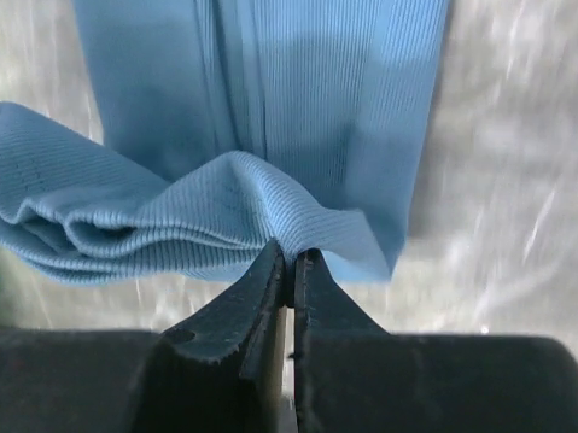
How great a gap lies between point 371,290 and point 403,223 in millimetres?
50

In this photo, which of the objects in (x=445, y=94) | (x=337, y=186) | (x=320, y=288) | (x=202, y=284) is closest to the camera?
(x=320, y=288)

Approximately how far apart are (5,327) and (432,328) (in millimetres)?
359

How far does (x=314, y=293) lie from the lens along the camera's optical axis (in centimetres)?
9.8

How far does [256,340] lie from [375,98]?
0.453ft

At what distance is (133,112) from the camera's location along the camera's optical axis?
0.23 metres

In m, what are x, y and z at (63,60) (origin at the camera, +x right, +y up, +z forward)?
(-0.121, 0.083, 0.253)

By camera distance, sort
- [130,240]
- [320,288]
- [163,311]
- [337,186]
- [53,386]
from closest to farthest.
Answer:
[53,386]
[320,288]
[130,240]
[337,186]
[163,311]

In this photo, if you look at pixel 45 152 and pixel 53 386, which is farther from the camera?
pixel 45 152

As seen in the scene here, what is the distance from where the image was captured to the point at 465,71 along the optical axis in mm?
177

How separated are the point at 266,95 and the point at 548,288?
151mm

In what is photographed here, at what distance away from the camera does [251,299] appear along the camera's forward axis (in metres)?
0.10

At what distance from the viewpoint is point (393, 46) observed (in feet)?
0.58

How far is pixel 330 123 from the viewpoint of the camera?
0.20m

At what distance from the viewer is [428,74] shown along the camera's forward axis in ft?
0.59

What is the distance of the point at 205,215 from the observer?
0.509 ft

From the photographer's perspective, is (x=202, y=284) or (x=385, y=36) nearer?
(x=385, y=36)

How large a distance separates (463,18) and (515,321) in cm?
13.9

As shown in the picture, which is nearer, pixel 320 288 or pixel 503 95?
pixel 320 288

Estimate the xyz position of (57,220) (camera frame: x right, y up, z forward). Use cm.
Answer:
(-7.7, -0.1, 16.1)

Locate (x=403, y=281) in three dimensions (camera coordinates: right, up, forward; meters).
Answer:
(0.057, -0.032, 0.233)

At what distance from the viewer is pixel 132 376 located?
34 mm

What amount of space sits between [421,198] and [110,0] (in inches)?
6.63
